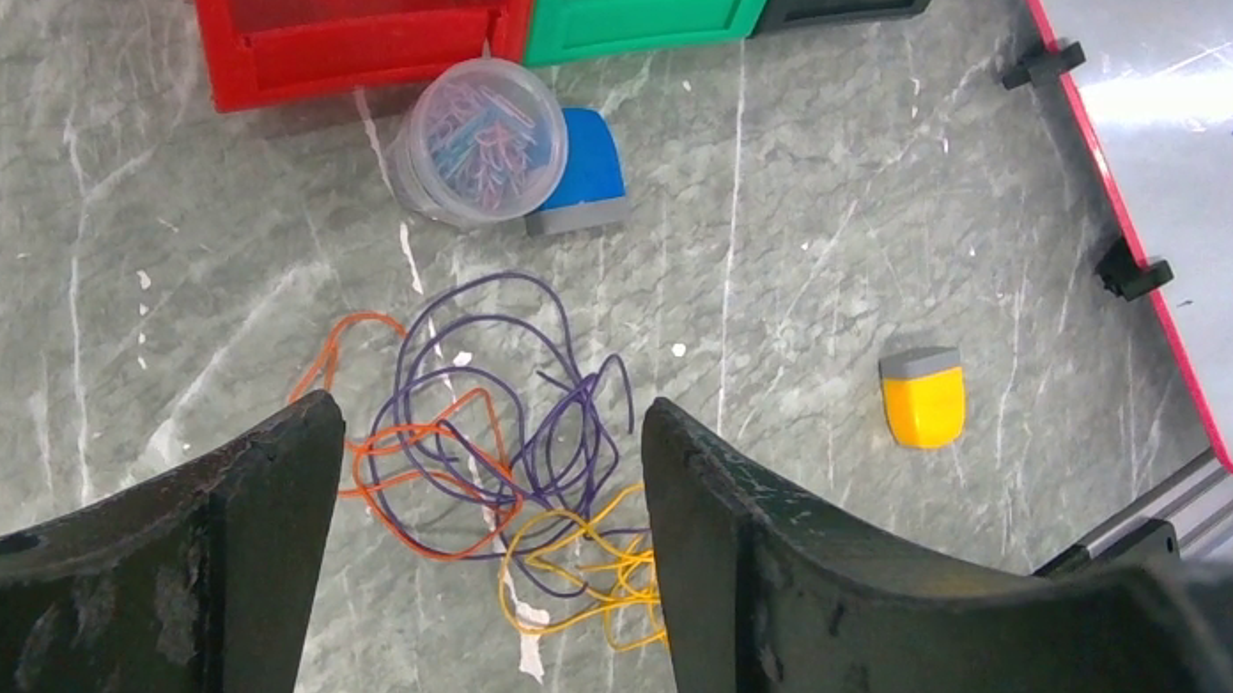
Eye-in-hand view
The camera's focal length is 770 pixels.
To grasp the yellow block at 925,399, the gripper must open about 47 mm.
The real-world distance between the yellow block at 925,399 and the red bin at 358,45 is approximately 345 mm.
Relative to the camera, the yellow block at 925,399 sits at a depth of 416 mm.
